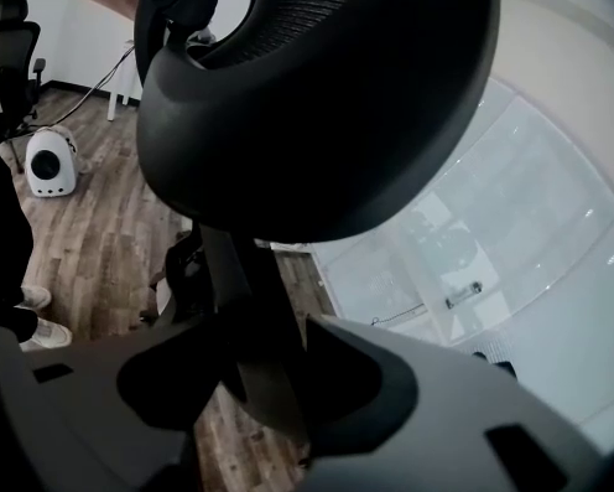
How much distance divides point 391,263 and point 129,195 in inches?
79.07

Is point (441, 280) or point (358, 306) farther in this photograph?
point (358, 306)

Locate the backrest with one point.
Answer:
(343, 73)

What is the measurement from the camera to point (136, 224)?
34.47 inches

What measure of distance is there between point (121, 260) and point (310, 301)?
4.633ft

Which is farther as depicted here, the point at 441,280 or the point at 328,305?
the point at 328,305

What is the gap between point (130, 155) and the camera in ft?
3.363

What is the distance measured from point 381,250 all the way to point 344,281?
1.451 ft

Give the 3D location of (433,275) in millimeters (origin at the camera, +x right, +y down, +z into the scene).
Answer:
(908, 222, 1249)

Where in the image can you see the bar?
(250, 331)

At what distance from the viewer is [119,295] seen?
0.651m

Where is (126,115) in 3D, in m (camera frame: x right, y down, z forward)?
(-1.872, -1.368, 1.140)

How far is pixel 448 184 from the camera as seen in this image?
1200mm

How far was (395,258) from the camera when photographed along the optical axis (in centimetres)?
143.5

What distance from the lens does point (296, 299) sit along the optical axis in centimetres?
152.9

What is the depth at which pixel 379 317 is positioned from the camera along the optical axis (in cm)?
141.0

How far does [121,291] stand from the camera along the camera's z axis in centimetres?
66.8

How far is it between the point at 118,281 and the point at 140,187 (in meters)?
0.744
